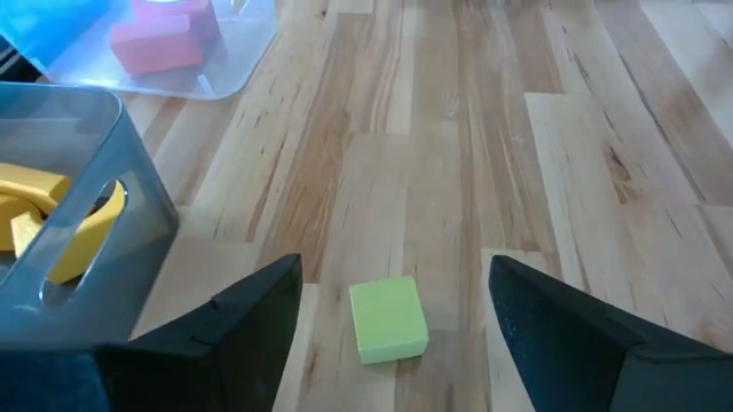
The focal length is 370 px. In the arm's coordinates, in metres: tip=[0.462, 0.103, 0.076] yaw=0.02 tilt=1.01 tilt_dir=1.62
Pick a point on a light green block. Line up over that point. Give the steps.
Light green block: pixel (391, 325)
Going straight down, the gripper lands at: (400, 339)
Error right in the picture ~ -0.004 m
Error up in the picture ~ 0.006 m
Picture right, in the arm's axes = (cos(yaw), sin(yaw)) = (cos(0.02), sin(0.02)) = (1.000, 0.020)
Picture up, in the arm's axes = (-sin(yaw), cos(yaw)) = (-0.020, 1.000)
Move = error right * picture right + error up * picture up = -0.004 * (1.000, 0.020) + 0.006 * (-0.020, 1.000) = (-0.004, 0.006) m
New position = tip + move = (0.462, 0.103) + (-0.004, 0.006) = (0.458, 0.109) m
Length of the move = sqrt((-0.004)**2 + 0.006**2) = 0.007 m
Lined up to begin with (within 0.02 m)? 0.007 < 0.02, so yes
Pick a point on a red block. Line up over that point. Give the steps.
Red block: pixel (156, 44)
Going straight down, the gripper lands at: (400, 339)
Error right in the picture ~ -0.176 m
Error up in the picture ~ 0.219 m
Picture right, in the arm's axes = (cos(yaw), sin(yaw)) = (cos(0.02), sin(0.02)) = (1.000, 0.020)
Picture up, in the arm's axes = (-sin(yaw), cos(yaw)) = (-0.020, 1.000)
Move = error right * picture right + error up * picture up = -0.176 * (1.000, 0.020) + 0.219 * (-0.020, 1.000) = (-0.180, 0.215) m
New position = tip + move = (0.462, 0.103) + (-0.180, 0.215) = (0.282, 0.318) m
Length of the move = sqrt((-0.180)**2 + 0.215**2) = 0.280 m
Lined up to begin with (within 0.02 m)? 0.280 >= 0.02, so no
